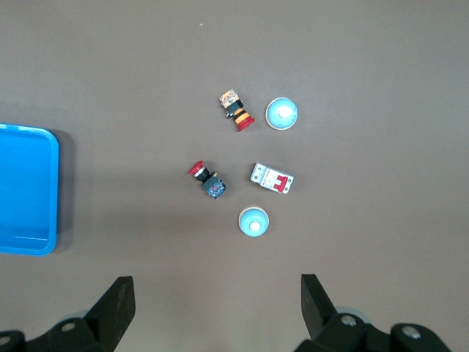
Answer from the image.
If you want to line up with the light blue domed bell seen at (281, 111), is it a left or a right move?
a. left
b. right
b
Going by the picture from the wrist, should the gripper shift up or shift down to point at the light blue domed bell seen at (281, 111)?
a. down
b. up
b
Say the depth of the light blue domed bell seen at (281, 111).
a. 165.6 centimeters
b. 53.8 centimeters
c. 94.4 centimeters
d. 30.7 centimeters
b
